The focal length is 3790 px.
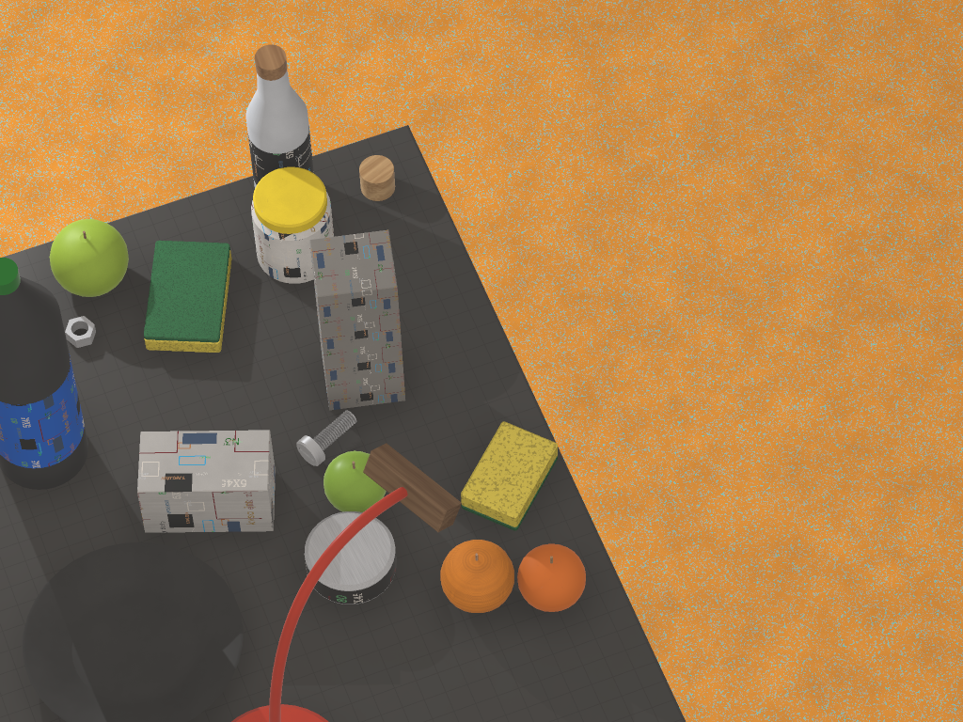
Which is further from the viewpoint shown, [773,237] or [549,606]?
[773,237]

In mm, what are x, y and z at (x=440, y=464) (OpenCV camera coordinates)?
(-39, 99, 3623)

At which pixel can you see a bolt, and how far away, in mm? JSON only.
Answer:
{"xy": [324, 439], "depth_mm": 3617}

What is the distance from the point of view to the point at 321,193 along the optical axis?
367.0 centimetres

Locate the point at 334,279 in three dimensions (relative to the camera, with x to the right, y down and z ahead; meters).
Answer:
(-0.136, -0.075, 3.497)

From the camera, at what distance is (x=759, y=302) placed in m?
4.525

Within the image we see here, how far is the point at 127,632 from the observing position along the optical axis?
11.579 feet

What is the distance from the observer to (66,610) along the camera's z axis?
3.536 metres

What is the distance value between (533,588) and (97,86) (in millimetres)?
1436

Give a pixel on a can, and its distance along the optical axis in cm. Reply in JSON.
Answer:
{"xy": [355, 562], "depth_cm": 352.8}

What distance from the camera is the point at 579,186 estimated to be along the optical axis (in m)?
4.619

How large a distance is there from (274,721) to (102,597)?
27.3 centimetres

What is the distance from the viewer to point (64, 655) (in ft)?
11.531

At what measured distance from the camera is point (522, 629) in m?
3.527

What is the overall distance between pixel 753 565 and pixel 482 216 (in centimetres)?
57.7

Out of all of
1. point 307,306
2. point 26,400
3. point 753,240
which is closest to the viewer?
point 26,400

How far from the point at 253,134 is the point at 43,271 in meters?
0.261

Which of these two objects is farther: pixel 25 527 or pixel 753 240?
pixel 753 240

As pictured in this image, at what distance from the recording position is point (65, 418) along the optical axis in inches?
139.39
